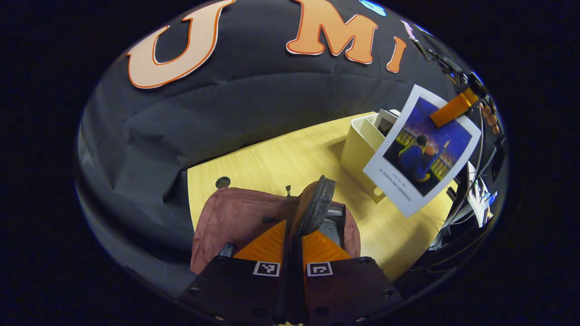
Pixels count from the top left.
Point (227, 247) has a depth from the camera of 25.9 cm.
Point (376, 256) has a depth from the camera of 30.7 cm.
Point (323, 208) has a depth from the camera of 11.6 cm.
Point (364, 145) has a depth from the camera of 37.8 cm.
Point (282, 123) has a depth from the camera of 55.9 cm.
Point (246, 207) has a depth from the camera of 33.0 cm.
